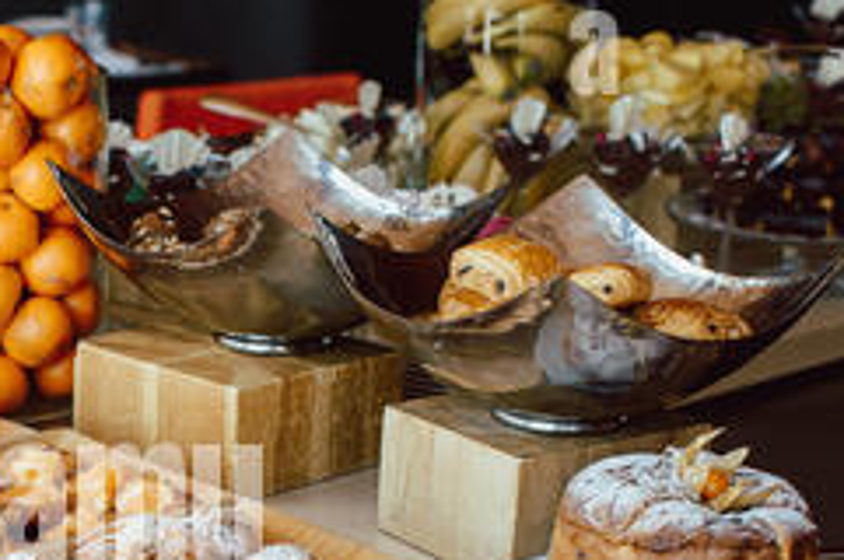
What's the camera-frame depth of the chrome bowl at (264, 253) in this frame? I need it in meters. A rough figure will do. 2.2 m
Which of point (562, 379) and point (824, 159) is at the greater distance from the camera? Point (824, 159)
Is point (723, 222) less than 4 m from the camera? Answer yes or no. Yes
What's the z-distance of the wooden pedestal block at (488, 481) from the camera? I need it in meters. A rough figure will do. 2.0 m
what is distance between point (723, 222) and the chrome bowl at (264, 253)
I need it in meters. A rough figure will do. 0.8 m
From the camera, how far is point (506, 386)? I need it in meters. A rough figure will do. 2.0 m
